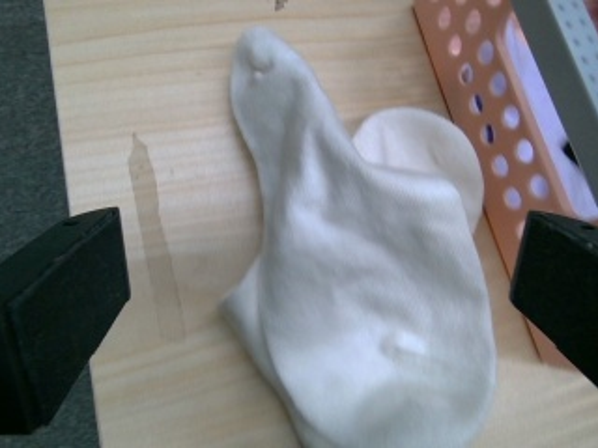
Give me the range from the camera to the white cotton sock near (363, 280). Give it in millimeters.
Its depth is about 161 millimeters.
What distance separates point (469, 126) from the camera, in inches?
The camera is 7.4 inches from point (469, 126).
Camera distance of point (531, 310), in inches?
Depth: 3.5 inches.
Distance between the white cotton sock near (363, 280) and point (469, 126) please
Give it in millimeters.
Somewhere around 91 millimeters.
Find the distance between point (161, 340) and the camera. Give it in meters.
I'd estimate 0.158 meters.
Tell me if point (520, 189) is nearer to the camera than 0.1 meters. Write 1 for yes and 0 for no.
0
